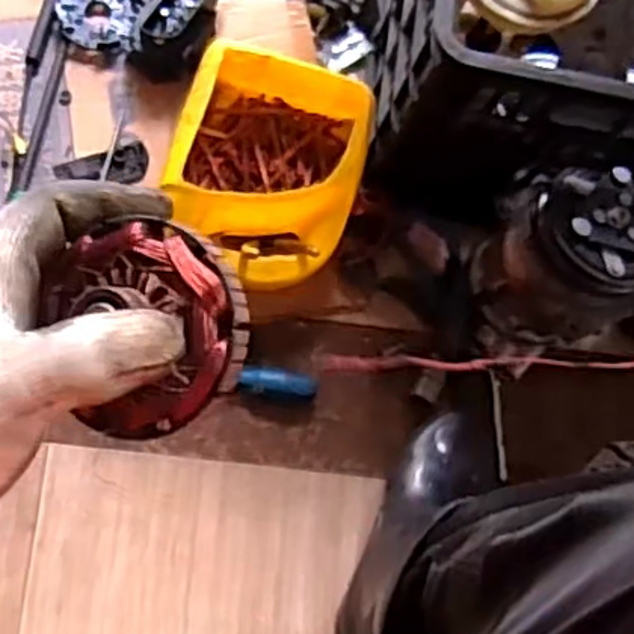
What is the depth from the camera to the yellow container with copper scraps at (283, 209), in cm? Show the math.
Opposite edges: (312, 63), (245, 288)
Physical size across the view ≈ 22.9 cm
Apparent size = √((312 − 245)² + (288 − 63)²) = 235 px
Focal length ≈ 890 px
Depth = focal length × physical size / apparent size = 890 × 22.9 / 235 = 86.7 cm
